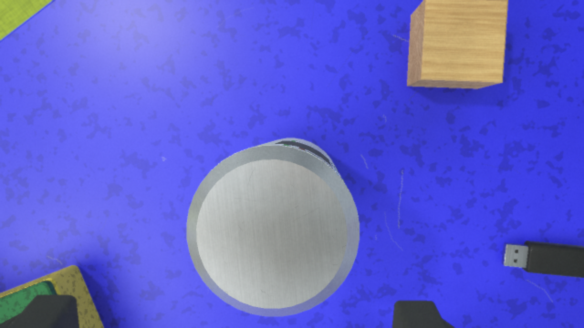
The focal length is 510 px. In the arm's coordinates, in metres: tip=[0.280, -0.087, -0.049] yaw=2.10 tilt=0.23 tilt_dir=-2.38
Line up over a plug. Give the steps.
Plug: at (545, 258)
Where the gripper would land: (257, 268)
Offset right in the image ~ 0.142 m
Offset up in the image ~ -0.025 m
Image right, in the arm's axes = (cos(yaw), sin(yaw)) = (cos(2.10), sin(2.10)) = (-0.505, 0.863)
Image up, in the arm's axes = (-sin(yaw), cos(yaw)) = (-0.863, -0.505)
Move = offset right * image right + offset up * image up = 0.142 * (-0.505, 0.863) + (-0.025) * (-0.863, -0.505) = (-0.050, 0.135) m
New position = tip + move = (0.280, -0.087) + (-0.050, 0.135) = (0.230, 0.048) m
Length of the move = sqrt((-0.050)**2 + 0.135**2) = 0.144 m
Lined up before moving (within 0.02 m)? 0.144 >= 0.02, so no
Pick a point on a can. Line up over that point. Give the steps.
Can: at (274, 229)
Where the gripper would land: (257, 268)
Offset right in the image ~ 0.005 m
Offset up in the image ~ 0.012 m
Image right, in the arm's axes = (cos(yaw), sin(yaw)) = (cos(2.10), sin(2.10)) = (-0.505, 0.863)
Image up, in the arm's axes = (-sin(yaw), cos(yaw)) = (-0.863, -0.505)
Move = offset right * image right + offset up * image up = 0.005 * (-0.505, 0.863) + 0.012 * (-0.863, -0.505) = (-0.013, -0.002) m
New position = tip + move = (0.280, -0.087) + (-0.013, -0.002) = (0.267, -0.089) m
Length of the move = sqrt((-0.013)**2 + (-0.002)**2) = 0.013 m
Lined up before moving (within 0.02 m)? 0.013 < 0.02, so yes
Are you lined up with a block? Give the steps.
Block: at (457, 44)
Where the gripper would land: (257, 268)
Offset right in the image ~ 0.083 m
Offset up in the image ~ 0.082 m
Image right, in the arm's axes = (cos(yaw), sin(yaw)) = (cos(2.10), sin(2.10)) = (-0.505, 0.863)
Image up, in the arm's axes = (-sin(yaw), cos(yaw)) = (-0.863, -0.505)
Move = offset right * image right + offset up * image up = 0.083 * (-0.505, 0.863) + 0.082 * (-0.863, -0.505) = (-0.113, 0.030) m
New position = tip + move = (0.280, -0.087) + (-0.113, 0.030) = (0.167, -0.057) m
Length of the move = sqrt((-0.113)**2 + 0.030**2) = 0.117 m
Lined up (within 0.02 m)? 0.117 >= 0.02, so no
